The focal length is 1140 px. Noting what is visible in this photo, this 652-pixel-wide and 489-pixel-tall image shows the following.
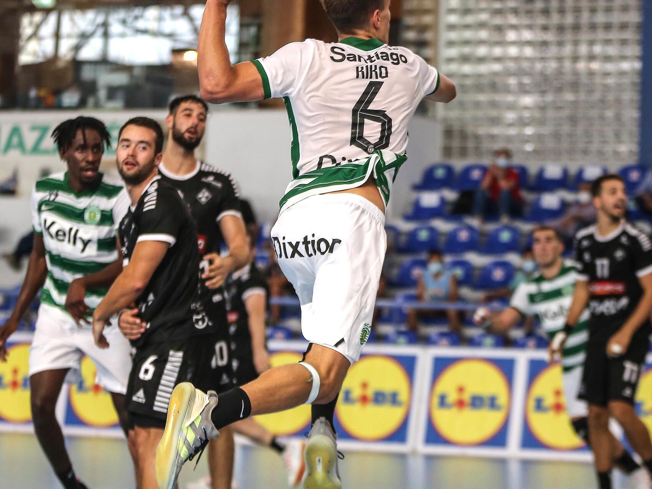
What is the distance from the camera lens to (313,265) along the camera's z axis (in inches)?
174

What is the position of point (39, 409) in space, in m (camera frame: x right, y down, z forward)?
(-1.52, 0.88, 6.03)

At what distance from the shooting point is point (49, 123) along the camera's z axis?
17075 millimetres

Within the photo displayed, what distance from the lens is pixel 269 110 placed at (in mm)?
16421

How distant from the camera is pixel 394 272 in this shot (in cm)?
1511

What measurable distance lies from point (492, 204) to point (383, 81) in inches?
454

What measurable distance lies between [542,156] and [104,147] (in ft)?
40.0

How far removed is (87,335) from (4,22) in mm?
12831

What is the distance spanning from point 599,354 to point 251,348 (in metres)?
2.38

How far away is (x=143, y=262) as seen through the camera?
5051 mm

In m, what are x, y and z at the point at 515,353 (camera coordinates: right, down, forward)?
(1.81, 1.05, 11.09)

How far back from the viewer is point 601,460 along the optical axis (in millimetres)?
7768

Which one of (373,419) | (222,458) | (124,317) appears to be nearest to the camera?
(124,317)

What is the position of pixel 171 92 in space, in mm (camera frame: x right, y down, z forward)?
(-2243, -2203, 16521)

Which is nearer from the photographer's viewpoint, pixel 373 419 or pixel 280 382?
pixel 280 382

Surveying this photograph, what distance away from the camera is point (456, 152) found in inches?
710

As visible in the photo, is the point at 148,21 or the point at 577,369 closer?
the point at 577,369

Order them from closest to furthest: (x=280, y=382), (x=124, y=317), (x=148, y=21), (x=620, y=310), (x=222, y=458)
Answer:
1. (x=280, y=382)
2. (x=124, y=317)
3. (x=222, y=458)
4. (x=620, y=310)
5. (x=148, y=21)

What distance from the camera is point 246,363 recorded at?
7906 mm

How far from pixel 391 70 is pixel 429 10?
13.2 meters

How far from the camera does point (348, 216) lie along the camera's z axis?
4363mm

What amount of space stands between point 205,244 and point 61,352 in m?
0.98

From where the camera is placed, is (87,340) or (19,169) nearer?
(87,340)
